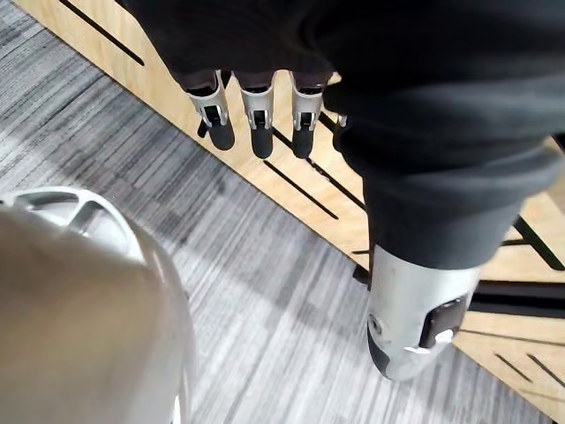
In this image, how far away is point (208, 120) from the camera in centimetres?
15.3

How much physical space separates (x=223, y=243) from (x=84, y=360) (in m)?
0.63

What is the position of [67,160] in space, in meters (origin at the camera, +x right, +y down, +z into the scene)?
(-0.505, -0.135, 0.613)

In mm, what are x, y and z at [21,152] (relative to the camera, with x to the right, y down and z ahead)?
(-578, -145, 577)

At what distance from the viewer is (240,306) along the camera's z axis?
727 mm

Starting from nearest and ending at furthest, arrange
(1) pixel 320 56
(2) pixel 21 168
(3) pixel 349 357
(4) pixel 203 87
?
(1) pixel 320 56, (4) pixel 203 87, (2) pixel 21 168, (3) pixel 349 357

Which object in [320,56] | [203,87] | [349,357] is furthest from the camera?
[349,357]

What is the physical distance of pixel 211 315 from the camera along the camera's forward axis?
68.9 cm

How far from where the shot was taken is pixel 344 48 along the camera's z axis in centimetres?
5.5

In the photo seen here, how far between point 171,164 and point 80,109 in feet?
0.76

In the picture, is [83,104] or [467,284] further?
[83,104]

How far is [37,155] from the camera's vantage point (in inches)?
23.21

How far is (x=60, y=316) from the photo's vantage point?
0.386 feet

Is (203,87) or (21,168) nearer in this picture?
(203,87)

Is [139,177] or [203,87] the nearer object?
[203,87]

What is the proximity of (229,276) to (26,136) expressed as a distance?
55.4 centimetres

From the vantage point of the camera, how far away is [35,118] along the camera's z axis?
0.61m

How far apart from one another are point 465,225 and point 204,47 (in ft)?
0.28

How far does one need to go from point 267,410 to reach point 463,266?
2.699 feet

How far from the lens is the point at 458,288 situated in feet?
0.24

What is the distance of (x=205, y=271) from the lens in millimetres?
697

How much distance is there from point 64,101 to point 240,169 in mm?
435

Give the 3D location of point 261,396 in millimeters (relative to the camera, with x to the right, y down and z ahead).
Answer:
(-76, 469, 719)
